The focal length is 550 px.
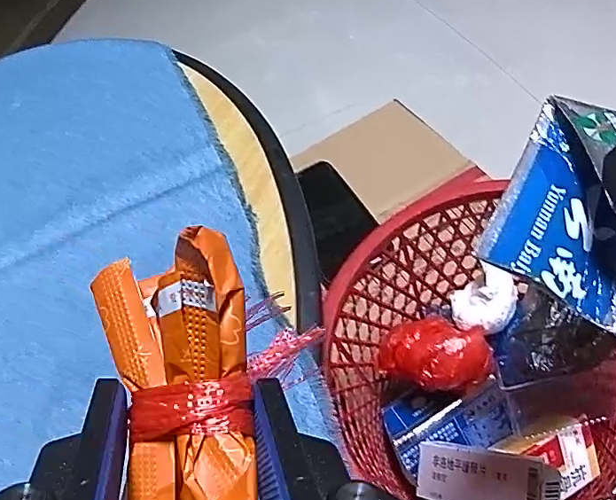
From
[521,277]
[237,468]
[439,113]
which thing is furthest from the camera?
[439,113]

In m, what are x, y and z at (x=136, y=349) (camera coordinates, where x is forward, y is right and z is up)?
(0.110, -0.036, -0.021)

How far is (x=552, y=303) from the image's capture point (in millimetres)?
306

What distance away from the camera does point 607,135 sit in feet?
0.49

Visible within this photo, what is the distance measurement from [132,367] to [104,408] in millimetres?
12

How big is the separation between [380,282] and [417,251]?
0.04m

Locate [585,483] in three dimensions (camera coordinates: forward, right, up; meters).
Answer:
(0.306, 0.194, -0.149)

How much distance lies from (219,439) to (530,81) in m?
1.37

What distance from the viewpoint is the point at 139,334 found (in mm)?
111

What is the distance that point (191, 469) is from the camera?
101 millimetres

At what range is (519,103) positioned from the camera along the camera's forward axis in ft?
3.99

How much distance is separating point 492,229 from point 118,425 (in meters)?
0.12

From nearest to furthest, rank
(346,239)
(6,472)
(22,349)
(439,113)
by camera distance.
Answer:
(6,472)
(22,349)
(346,239)
(439,113)

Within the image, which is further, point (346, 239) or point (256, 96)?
point (256, 96)

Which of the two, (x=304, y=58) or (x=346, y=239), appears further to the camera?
(x=304, y=58)

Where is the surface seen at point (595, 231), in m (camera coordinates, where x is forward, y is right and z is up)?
(0.159, 0.094, 0.006)

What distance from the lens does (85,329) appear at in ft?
0.99

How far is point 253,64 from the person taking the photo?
1560mm

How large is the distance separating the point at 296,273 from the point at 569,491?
0.23 metres

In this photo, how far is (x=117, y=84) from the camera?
0.47 m

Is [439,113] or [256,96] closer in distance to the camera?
[439,113]

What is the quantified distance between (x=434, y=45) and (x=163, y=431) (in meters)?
1.50

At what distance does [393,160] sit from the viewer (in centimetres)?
57.6
